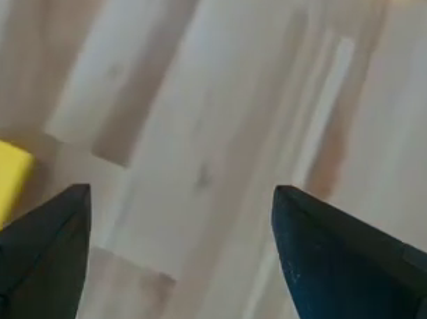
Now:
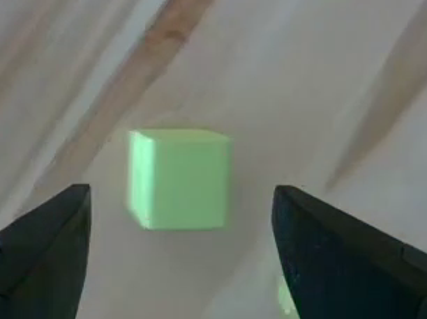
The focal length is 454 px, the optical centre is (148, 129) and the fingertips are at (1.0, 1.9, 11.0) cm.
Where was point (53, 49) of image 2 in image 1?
[243, 224]
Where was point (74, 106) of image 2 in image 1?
[266, 260]
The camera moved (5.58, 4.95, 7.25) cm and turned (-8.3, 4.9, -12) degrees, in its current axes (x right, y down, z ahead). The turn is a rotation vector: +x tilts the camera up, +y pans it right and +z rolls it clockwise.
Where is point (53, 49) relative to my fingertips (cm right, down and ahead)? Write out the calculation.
In image 1: (243, 224)
Lens distortion: small
With the camera's turn undone = (243, 224) rotated by (8.3, -4.9, 12) degrees = (187, 170)
Disparity in x = 187 - 53 = 134 px
Pixels from centre = 187 - 148 = 39 px
Depth = (focal length * move right - pixels from centre * move ahead) / disparity = (454 * 5.58 - 39 * 7.25) / 134 = (2533.32 - 282.75) / 134 = 2250.57 / 134 = 16.8 cm
Right of the camera = (x - centre x) * depth / focal length = (53 - 148) * 16.8 / 454 = -3.5 cm
Down from the camera = (y - centre y) * depth / focal length = (49 - 129) * 16.8 / 454 = -3.0 cm
From the fingertips = (right, down, depth) - fingertips = (-3.5, -3.0, 16.8) - (1.0, 1.9, 11.0) = (-4.5, -4.9, 5.8) cm
Between the fingers? no
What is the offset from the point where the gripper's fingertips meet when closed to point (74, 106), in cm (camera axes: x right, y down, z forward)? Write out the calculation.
In image 1: (266, 260)
Lens distortion: small
With the camera's turn undone = (266, 260) rotated by (8.3, -4.9, 12) degrees = (201, 207)
Disparity in x = 201 - 74 = 127 px
Pixels from centre = 201 - 148 = 53 px
Depth = (focal length * move right - pixels from centre * move ahead) / disparity = (454 * 5.58 - 53 * 7.25) / 127 = (2533.32 - 384.25) / 127 = 2149.07 / 127 = 16.9 cm
Right of the camera = (x - centre x) * depth / focal length = (74 - 148) * 16.9 / 454 = -2.8 cm
Down from the camera = (y - centre y) * depth / focal length = (106 - 129) * 16.9 / 454 = -0.9 cm
From the fingertips = (right, down, depth) - fingertips = (-2.8, -0.9, 16.9) - (1.0, 1.9, 11.0) = (-3.8, -2.8, 5.9) cm
Between the fingers? no
